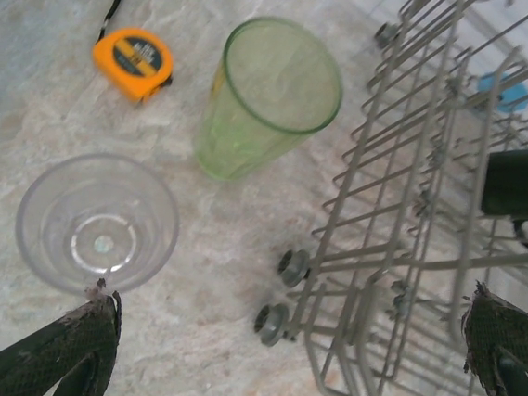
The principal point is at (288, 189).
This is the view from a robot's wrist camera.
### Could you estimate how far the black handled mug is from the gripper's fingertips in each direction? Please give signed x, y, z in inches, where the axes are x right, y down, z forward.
(9.4, -1.3, 11.3)

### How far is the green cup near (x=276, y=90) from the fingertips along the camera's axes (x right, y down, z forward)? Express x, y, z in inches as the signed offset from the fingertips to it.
(-0.4, -4.2, 7.0)

